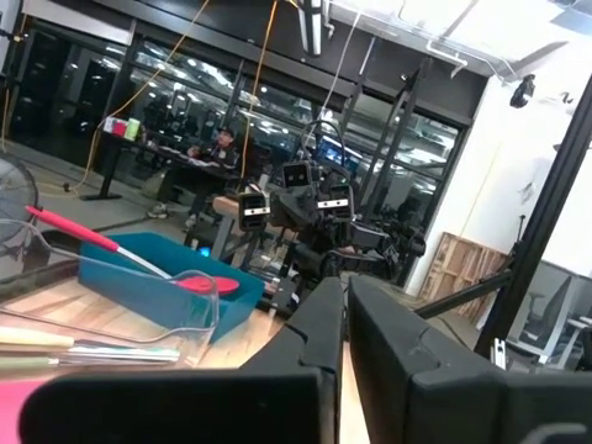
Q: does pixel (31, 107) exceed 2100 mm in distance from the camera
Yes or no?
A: yes
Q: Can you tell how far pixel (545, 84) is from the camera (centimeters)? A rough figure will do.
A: Close to 447 cm.
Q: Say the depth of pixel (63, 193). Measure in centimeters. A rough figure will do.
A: Looks like 407 cm.
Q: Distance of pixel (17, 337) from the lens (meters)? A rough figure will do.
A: Depth: 0.42 m.
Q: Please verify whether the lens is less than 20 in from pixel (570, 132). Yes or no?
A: no
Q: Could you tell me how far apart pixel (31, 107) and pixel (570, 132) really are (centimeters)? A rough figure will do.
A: 537 cm
